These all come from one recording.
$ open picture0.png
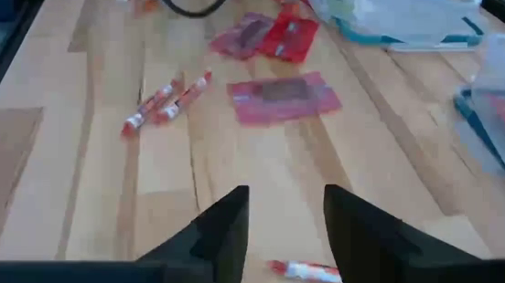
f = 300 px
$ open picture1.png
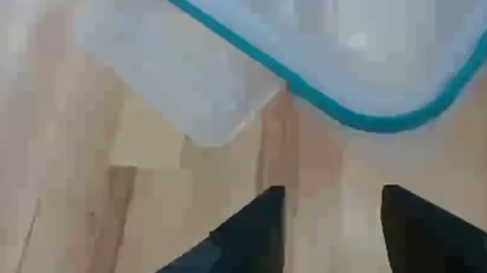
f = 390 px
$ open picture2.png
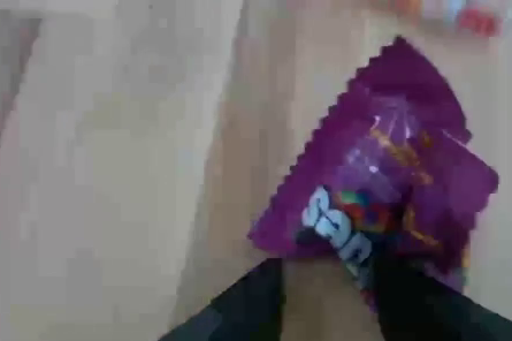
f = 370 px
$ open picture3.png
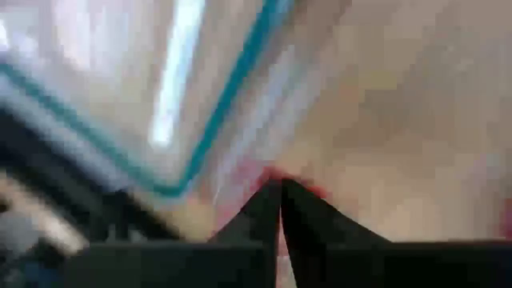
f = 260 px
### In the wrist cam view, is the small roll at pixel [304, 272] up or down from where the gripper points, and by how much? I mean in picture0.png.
down by 9.4 centimetres

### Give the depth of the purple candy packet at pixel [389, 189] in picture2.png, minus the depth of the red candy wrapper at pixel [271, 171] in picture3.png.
-5.3 centimetres

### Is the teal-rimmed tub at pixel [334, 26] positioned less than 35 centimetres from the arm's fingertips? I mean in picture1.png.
yes

